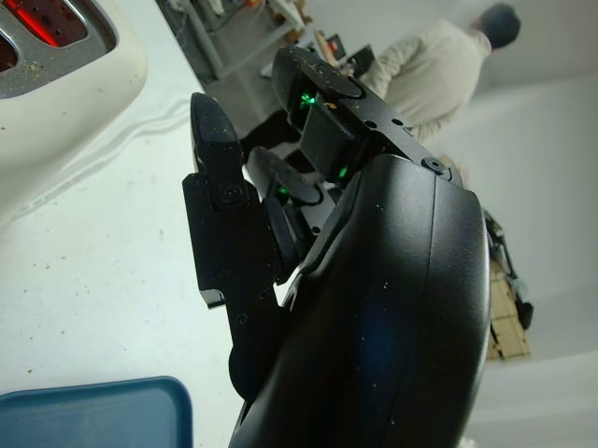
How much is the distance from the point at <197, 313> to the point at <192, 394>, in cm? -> 8 centimeters
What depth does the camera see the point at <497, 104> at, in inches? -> 118 inches
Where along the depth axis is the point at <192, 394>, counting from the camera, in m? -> 0.28 meters
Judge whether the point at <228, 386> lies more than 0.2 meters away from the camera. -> Yep
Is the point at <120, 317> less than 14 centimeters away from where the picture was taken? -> Nope
